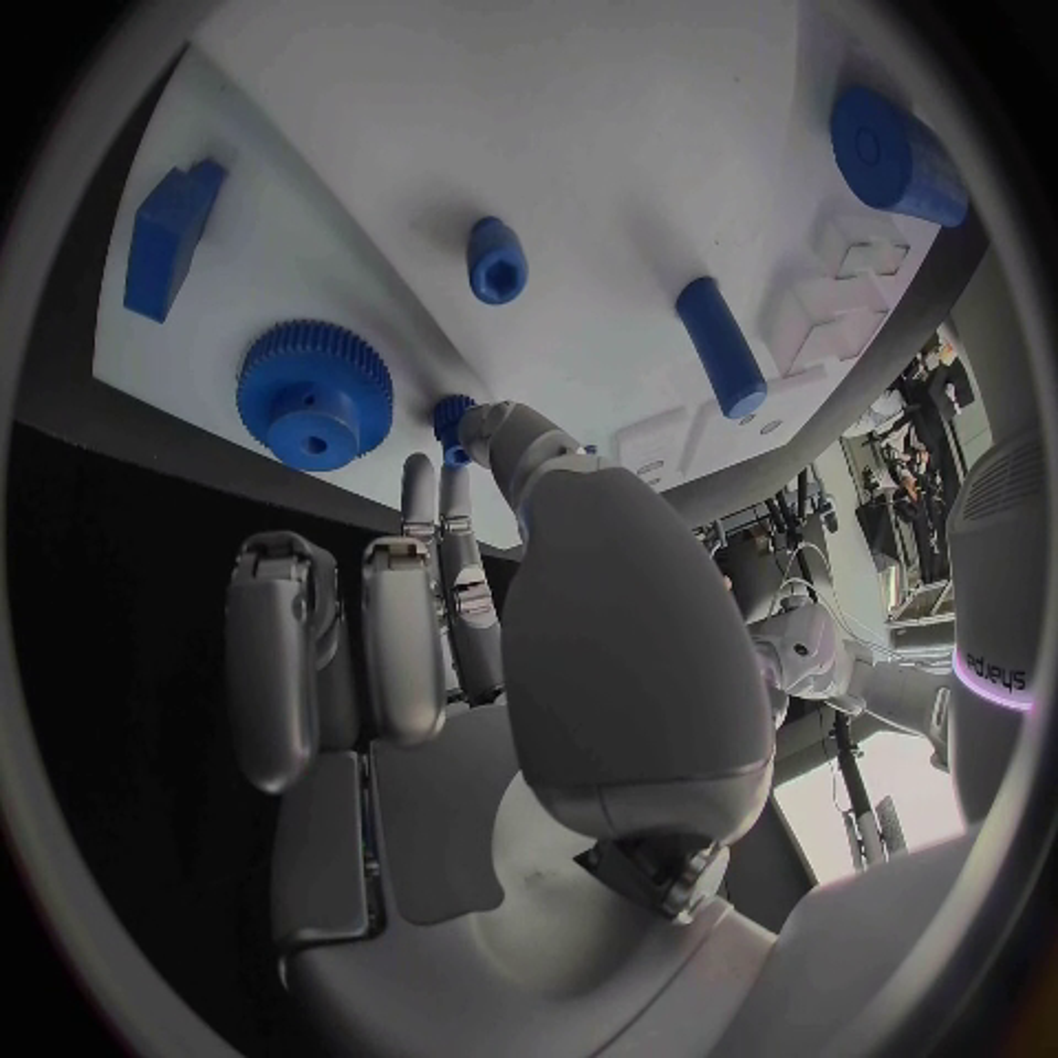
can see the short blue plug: YES
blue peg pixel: column 721, row 342
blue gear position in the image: column 316, row 391
